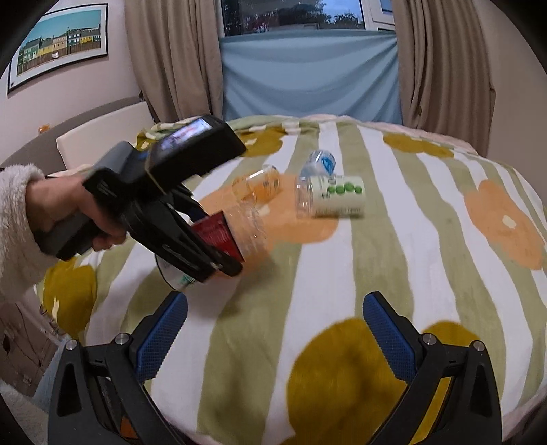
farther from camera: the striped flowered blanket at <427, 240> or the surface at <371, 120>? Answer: the surface at <371, 120>
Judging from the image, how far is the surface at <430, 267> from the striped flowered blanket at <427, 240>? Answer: 5.5 centimetres
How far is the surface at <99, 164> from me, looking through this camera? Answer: 9.2 centimetres
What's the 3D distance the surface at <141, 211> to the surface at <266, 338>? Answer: 15.7 centimetres
